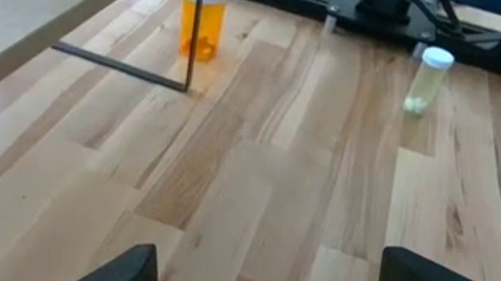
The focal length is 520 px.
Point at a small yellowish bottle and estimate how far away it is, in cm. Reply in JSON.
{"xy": [438, 59], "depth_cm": 46.6}
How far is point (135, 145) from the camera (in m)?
0.41
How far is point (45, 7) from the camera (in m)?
0.24
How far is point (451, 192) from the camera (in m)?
0.42
